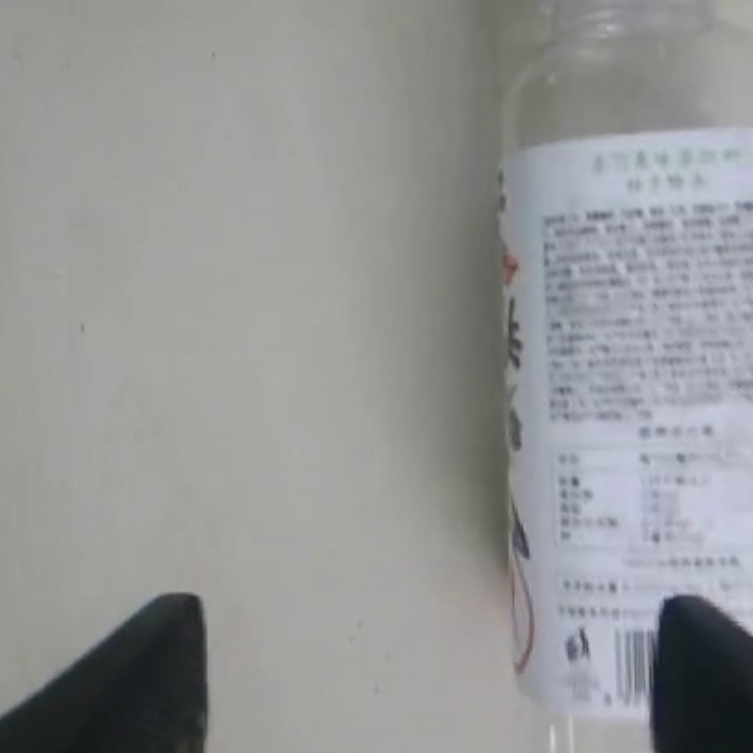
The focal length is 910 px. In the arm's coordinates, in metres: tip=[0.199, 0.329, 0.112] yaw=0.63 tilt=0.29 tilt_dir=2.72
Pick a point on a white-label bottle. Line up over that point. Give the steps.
White-label bottle: at (652, 370)
Where the gripper would land: (493, 479)
Gap right in the image ≈ 0.034 m
Gap up in the image ≈ 0.035 m
Image right, in the arm's axes = (cos(yaw), sin(yaw)) = (cos(0.63), sin(0.63)) = (0.808, 0.589)
Image up, in the arm's axes = (-sin(yaw), cos(yaw)) = (-0.589, 0.808)
Move = gap right × image right + gap up × image up = 0.034 × (0.808, 0.589) + 0.035 × (-0.589, 0.808) = (0.007, 0.048) m
Target = tip + move = (0.199, 0.329) + (0.007, 0.048) = (0.206, 0.377) m
Length of the move = √(0.007² + 0.048²) = 0.049 m
Already lined up (within 0.02 m)? 0.049 ≥ 0.02, so no
